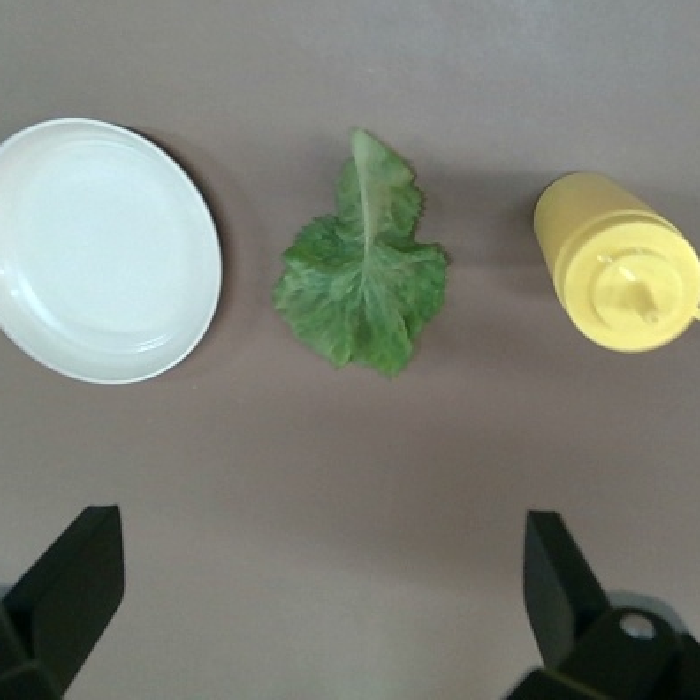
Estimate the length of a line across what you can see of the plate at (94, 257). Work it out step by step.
Actual span: about 19.6 cm
Edge pixels: (92, 121), (92, 380)
Apparent span = 380 - 121 = 259 px
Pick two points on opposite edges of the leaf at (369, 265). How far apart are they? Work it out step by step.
Actual span: about 14.1 cm
Edge pixels: (320, 354), (415, 186)
Apparent span = sqrt((415 - 320)^2 + (354 - 186)^2) = 193 px
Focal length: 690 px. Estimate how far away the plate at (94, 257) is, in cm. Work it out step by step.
Depth = focal length * actual span / apparent span = 690 * 19.6 / 259 = 52.2 cm
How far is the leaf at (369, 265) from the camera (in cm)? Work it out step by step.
Depth = focal length * actual span / apparent span = 690 * 14.1 / 193 = 50.4 cm
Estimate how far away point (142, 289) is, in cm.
51.6
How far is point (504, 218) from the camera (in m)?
0.468
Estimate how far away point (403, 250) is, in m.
0.466
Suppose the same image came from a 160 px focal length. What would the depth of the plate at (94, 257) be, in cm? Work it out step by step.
Depth = focal length * actual span / apparent span = 160 * 19.6 / 259 = 12.1 cm
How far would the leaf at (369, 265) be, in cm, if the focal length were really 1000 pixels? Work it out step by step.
Depth = focal length * actual span / apparent span = 1000 * 14.1 / 193 = 73.1 cm
